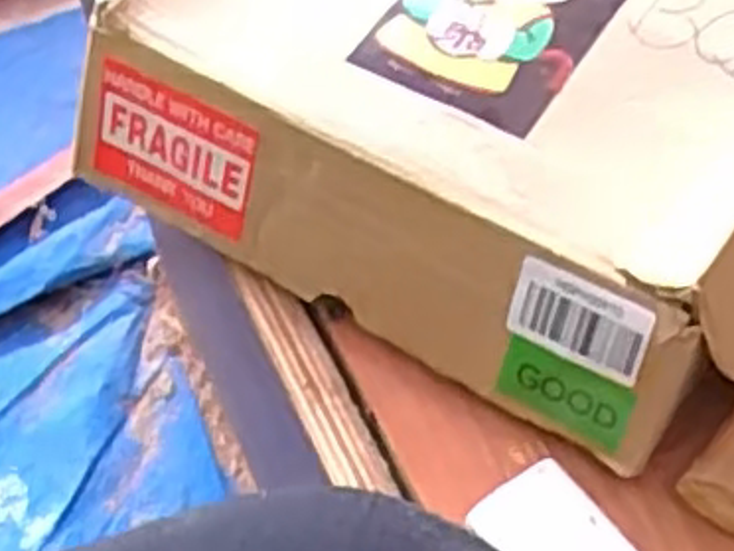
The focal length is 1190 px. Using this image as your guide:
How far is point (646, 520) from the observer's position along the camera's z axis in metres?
0.419

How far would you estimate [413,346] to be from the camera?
1.457 feet

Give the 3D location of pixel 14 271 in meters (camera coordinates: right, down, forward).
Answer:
(-0.250, -0.003, 0.883)

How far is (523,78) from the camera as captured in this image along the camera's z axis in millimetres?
438

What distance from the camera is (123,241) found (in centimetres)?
89.6

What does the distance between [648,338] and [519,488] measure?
0.234 ft

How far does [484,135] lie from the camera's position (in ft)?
1.398

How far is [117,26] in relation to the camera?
47.3 centimetres

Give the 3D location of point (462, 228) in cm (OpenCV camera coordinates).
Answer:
(3.3, -1.6, 40.9)

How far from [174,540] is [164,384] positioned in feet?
1.810

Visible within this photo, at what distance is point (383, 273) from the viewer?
435 millimetres

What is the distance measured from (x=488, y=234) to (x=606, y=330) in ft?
0.170

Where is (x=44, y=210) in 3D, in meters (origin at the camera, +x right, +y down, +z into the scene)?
(-0.235, -0.048, 0.906)

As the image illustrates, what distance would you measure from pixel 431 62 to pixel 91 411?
19.01 inches

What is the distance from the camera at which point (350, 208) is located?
0.435 meters

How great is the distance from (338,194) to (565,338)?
0.098m

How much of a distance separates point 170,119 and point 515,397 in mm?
174

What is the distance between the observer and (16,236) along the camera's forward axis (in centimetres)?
90.8
